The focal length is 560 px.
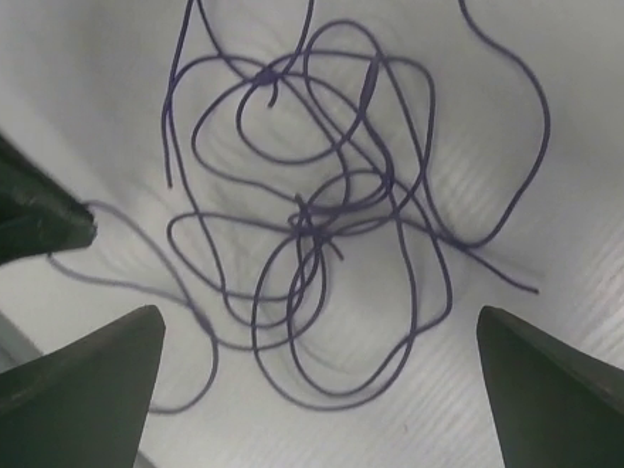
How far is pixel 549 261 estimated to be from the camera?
0.200 meters

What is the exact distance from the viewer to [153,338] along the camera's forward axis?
0.482 feet

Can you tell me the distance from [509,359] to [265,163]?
13.8 centimetres

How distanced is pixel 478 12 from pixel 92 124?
173mm

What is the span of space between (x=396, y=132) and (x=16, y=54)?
0.611 ft

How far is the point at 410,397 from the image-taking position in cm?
22.0

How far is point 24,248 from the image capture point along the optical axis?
8.14 inches

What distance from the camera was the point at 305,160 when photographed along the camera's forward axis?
0.226 meters

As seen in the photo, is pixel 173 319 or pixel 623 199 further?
pixel 173 319

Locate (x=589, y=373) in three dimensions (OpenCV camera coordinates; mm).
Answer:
(50, 25, 96)

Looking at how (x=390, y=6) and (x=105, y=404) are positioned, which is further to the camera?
(x=390, y=6)

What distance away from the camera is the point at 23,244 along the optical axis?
20.5 centimetres

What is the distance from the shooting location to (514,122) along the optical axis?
200mm

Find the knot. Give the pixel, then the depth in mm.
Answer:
(305, 219), 228 mm

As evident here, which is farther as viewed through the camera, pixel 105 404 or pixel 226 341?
pixel 226 341

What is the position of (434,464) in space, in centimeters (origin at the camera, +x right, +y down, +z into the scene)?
(5.1, 9.5, 21.9)

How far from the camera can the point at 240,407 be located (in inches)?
9.64

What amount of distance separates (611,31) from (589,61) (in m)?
0.012
